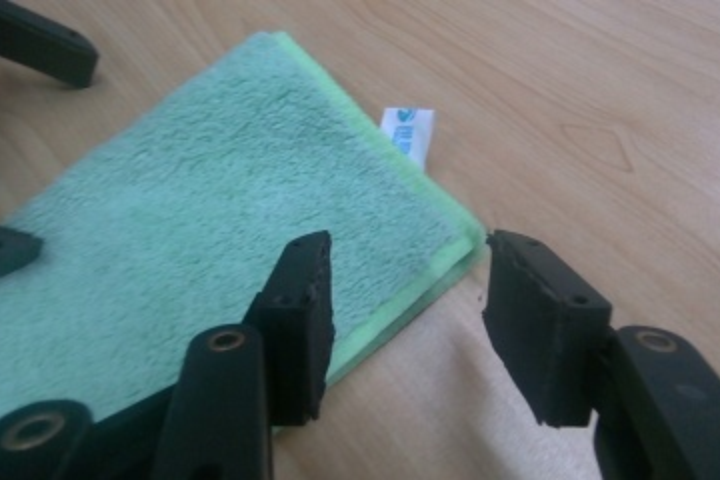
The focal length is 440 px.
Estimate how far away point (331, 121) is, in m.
0.160
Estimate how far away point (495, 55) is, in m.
0.192
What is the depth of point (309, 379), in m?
0.074
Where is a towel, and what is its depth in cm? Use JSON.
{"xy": [199, 223], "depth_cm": 15.2}
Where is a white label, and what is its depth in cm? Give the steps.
Position in the image: (407, 135)
Endpoints: (391, 139), (431, 139)
Size in the image = 431 − 391 = 40 px
Real size ≈ 1.6 cm
Distance = focal length × real size ÷ size in the image = 440 × 1.6 ÷ 40 = 17.6 cm
